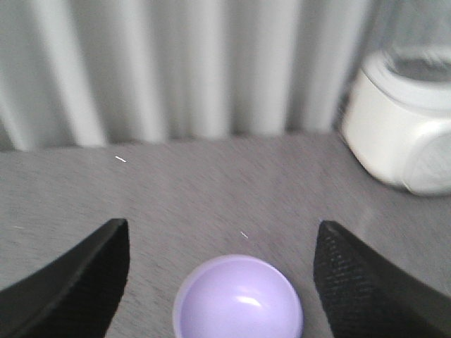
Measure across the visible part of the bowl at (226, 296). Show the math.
Real size ≈ 13.8 cm
Endpoints: (176, 296), (297, 296)
Size in the image = 297 - 176 = 121 px
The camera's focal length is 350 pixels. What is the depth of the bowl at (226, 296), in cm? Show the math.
Depth = focal length * real size / size in the image = 350 * 13.8 / 121 = 39.9 cm
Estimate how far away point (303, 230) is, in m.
0.544
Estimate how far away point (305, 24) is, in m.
0.593
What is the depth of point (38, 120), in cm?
70.0
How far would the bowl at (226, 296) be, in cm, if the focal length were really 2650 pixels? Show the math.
Depth = focal length * real size / size in the image = 2650 * 13.8 / 121 = 302.2 cm
